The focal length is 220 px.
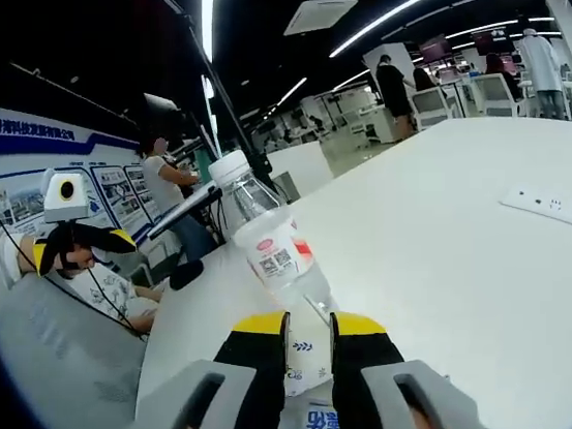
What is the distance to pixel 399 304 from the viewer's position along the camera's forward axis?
16.9 centimetres

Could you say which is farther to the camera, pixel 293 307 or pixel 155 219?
pixel 155 219

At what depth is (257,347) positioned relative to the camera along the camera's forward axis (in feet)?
0.235

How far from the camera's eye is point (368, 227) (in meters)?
0.311

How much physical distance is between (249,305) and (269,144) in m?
5.119

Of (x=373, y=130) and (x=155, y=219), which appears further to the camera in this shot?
(x=373, y=130)

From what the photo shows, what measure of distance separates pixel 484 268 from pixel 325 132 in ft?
17.864

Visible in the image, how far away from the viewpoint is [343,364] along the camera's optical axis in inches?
2.47

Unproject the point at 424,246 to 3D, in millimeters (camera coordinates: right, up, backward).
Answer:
(160, -38, -214)

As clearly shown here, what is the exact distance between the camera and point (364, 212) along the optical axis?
14.11 inches

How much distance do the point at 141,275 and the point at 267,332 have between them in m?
1.920

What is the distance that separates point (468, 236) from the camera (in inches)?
7.24

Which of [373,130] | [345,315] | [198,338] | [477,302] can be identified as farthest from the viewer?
[373,130]

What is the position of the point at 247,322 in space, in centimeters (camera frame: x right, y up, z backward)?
(-1.8, -4.9, -9.0)

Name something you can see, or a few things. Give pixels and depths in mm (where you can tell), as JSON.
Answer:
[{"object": "white cup", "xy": [303, 362], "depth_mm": 116}, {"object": "bottle", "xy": [265, 240], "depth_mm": 165}, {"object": "white power strip", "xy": [570, 213]}]

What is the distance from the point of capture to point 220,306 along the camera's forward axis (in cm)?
30.8

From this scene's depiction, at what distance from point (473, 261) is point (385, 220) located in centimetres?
15.9

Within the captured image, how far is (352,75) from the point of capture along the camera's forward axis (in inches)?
185.90
